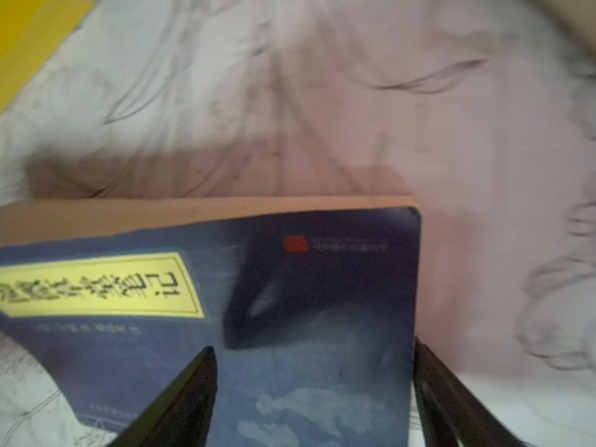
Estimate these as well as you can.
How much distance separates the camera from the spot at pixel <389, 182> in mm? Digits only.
82
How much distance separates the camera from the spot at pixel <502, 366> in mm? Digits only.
85
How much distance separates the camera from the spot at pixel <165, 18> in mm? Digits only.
91
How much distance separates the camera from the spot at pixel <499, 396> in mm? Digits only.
88
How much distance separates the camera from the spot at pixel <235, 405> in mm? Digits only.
113
